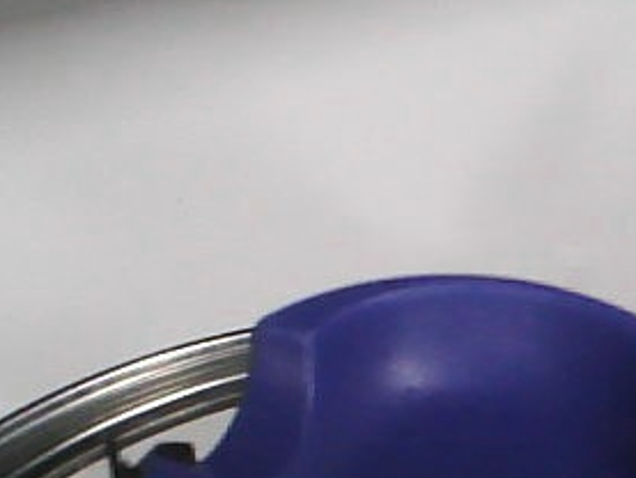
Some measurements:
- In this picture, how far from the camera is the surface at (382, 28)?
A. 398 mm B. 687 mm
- A
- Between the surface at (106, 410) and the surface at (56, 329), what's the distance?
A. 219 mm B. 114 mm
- A
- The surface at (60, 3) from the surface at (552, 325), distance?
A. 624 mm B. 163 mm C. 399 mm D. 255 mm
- D
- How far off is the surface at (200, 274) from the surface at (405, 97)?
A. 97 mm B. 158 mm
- A
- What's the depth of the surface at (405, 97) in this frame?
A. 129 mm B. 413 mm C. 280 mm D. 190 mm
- B
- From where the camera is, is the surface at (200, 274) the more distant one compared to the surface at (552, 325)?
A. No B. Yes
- B
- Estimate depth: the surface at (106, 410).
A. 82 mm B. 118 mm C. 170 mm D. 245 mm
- C
